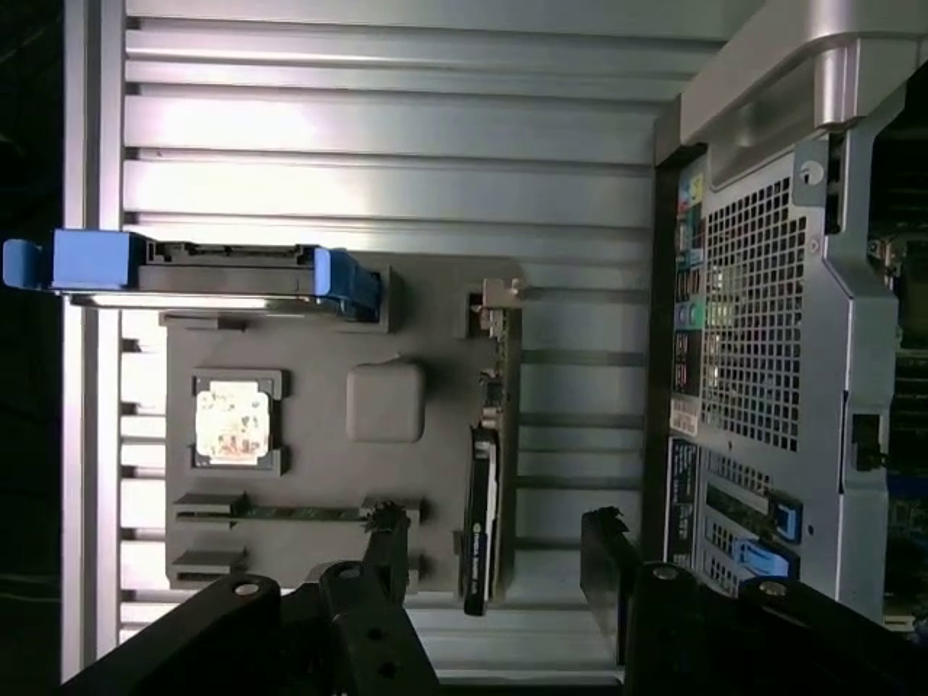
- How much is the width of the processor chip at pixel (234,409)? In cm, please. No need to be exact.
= 4
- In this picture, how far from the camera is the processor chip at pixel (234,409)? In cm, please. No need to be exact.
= 34
